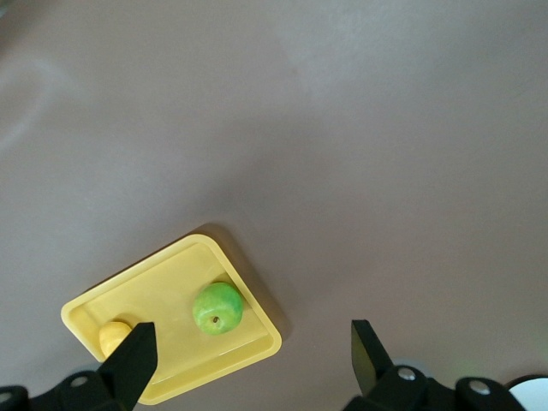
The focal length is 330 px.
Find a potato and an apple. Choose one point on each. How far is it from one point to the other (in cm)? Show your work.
Potato: at (114, 336), depth ~ 58.0 cm
Apple: at (217, 308), depth ~ 51.1 cm
Gap across the image ~ 20.8 cm
Depth gap = 58.0 - 51.1 = 6.9 cm
Total distance = sqrt(gap across the image**2 + depth gap**2) = sqrt(20.8**2 + 6.9**2) = 21.9 cm
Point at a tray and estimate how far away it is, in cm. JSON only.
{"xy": [163, 282], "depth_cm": 58.2}
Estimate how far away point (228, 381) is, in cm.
65.7
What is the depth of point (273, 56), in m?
0.452
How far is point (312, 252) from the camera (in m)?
0.549
